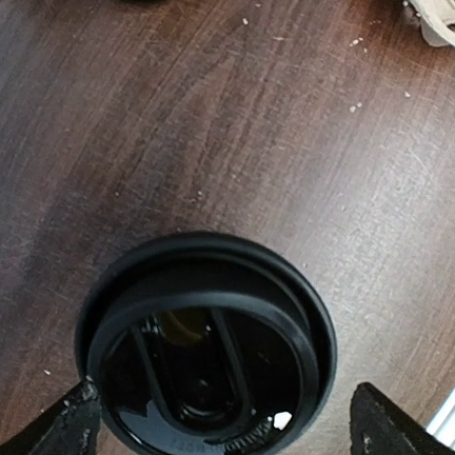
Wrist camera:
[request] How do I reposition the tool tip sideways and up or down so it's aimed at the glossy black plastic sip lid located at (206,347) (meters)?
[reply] 0.006 to the left, then 0.012 up
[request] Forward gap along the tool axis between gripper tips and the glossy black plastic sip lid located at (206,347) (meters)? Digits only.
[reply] 0.013
